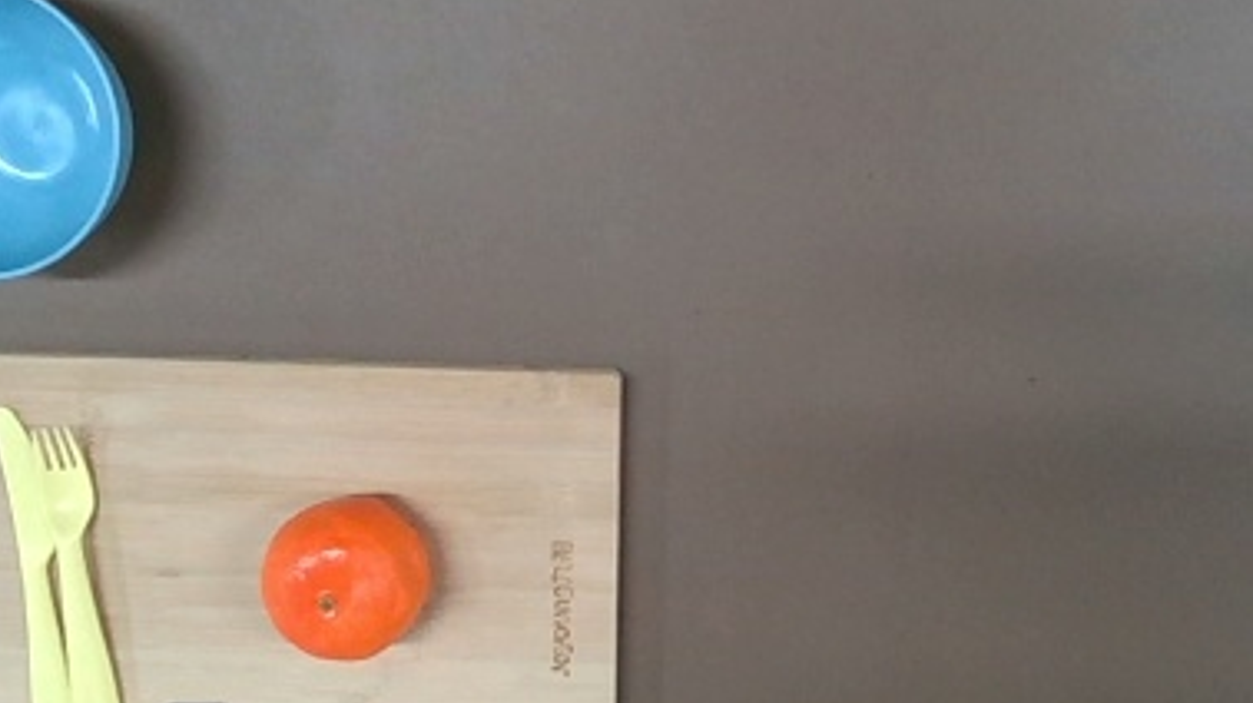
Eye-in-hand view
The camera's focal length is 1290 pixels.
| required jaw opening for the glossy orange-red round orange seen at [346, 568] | 7.6 centimeters |
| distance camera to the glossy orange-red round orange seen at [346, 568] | 57.9 centimeters |
